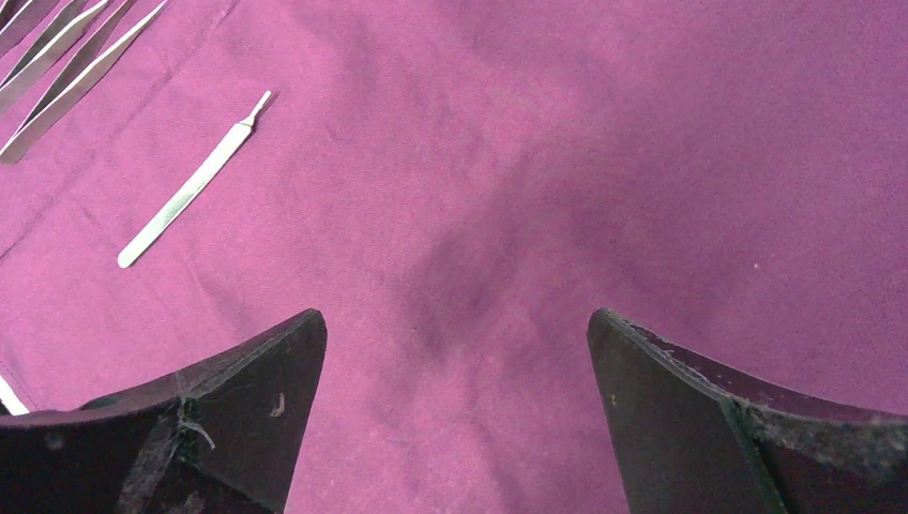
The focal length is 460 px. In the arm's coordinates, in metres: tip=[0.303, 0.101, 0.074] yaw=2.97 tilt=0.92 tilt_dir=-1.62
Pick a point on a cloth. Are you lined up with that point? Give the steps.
Cloth: at (521, 163)
Going straight down, the gripper lands at: (481, 306)
Offset right in the picture: about 0.020 m
Offset up in the picture: about 0.066 m
Picture right, in the arm's axes = (cos(yaw), sin(yaw)) = (cos(2.97), sin(2.97)) = (-0.985, 0.171)
Picture up, in the arm's axes = (-sin(yaw), cos(yaw)) = (-0.171, -0.985)
Move = offset right * picture right + offset up * picture up = 0.020 * (-0.985, 0.171) + 0.066 * (-0.171, -0.985) = (-0.031, -0.062) m
Goal = tip + move = (0.303, 0.101) + (-0.031, -0.062) = (0.272, 0.039) m
Distance to move = sqrt((-0.031)^2 + (-0.062)^2) = 0.069 m
Lined up (within 0.02 m)? 0.069 >= 0.02, so no
